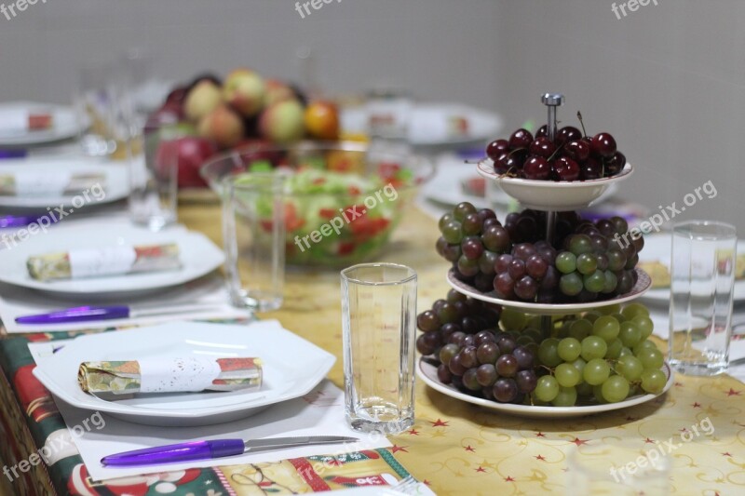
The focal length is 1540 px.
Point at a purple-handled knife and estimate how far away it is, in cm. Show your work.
Pixel: (214, 449)
Edges: (101, 460), (356, 437)
Apparent span = √((356 − 101)² + (460 − 437)²) = 256 px
Physical span ≈ 21.5 cm
Distance from the camera = focal length × physical span / apparent span = 1540 × 21.5 / 256 = 129.3 cm
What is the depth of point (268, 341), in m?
1.511
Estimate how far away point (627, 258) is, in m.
1.375
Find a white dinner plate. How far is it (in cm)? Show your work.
Pixel: (179, 342)
Edges: (33, 373), (332, 365)
Apparent span = √((332 − 33)² + (373 − 365)²) = 299 px
Physical span ≈ 28.3 cm
Distance from the camera = focal length × physical span / apparent span = 1540 × 28.3 / 299 = 145.8 cm
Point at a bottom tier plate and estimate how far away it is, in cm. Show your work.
Pixel: (532, 410)
Edges: (416, 373), (662, 394)
Apparent span = √((662 − 416)² + (394 − 373)²) = 247 px
Physical span ≈ 21.8 cm
Distance from the camera = focal length × physical span / apparent span = 1540 × 21.8 / 247 = 135.9 cm
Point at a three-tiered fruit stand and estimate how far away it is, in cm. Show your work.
Pixel: (548, 205)
Edges: (535, 414), (562, 96)
Apparent span = √((562 − 535)² + (414 − 96)²) = 319 px
Physical span ≈ 28.5 cm
Distance from the camera = focal length × physical span / apparent span = 1540 × 28.5 / 319 = 137.6 cm
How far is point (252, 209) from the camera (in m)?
1.740
